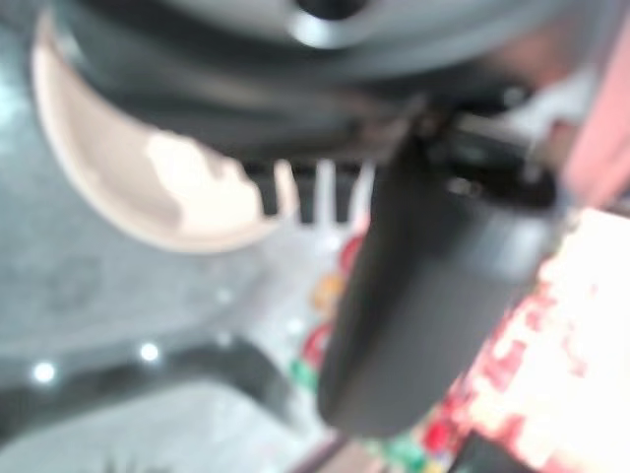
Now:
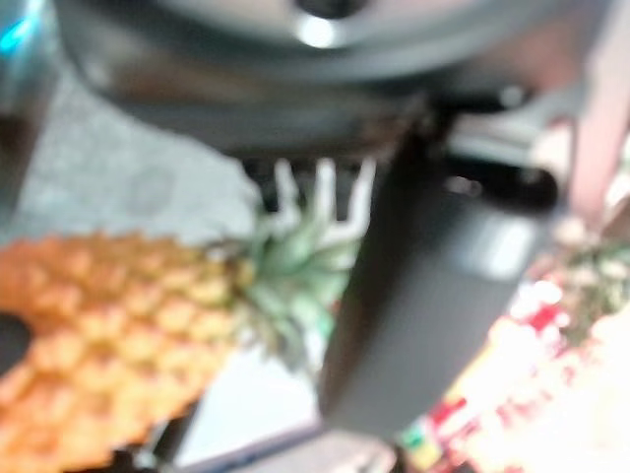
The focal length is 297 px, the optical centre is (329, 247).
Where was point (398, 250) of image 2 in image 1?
on the gripper
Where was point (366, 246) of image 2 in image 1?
on the gripper
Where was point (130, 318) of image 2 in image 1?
out of view
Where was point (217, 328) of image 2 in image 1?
out of view
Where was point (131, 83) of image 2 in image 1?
on the gripper
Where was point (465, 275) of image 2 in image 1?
on the gripper
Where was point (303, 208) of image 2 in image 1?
moved
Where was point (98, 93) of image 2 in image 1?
on the gripper
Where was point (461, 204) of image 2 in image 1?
on the gripper
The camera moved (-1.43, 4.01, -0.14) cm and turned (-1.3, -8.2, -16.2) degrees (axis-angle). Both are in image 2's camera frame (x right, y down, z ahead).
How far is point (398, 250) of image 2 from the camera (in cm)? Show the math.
Same point in image 1: it moves with the camera, so can't triangulate
Depth by eye ≈ 4.8 cm
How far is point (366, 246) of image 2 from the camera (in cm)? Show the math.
Same point in image 1: it moves with the camera, so can't triangulate
Depth by eye ≈ 5.7 cm
